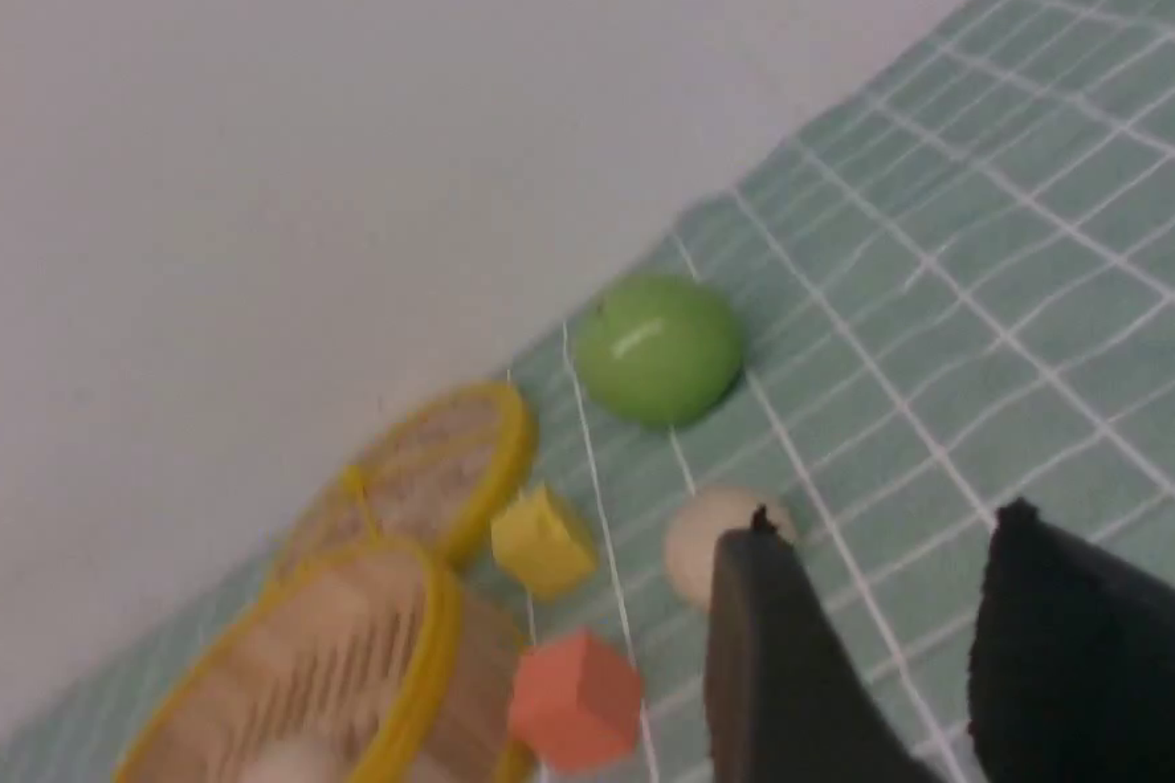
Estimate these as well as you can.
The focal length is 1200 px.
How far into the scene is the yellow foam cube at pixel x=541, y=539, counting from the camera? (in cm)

46.7 cm

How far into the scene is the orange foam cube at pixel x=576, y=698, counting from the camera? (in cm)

37.8 cm

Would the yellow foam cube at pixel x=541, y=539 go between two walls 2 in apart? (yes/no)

Yes

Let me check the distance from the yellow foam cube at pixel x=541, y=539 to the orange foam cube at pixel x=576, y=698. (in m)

0.095 m

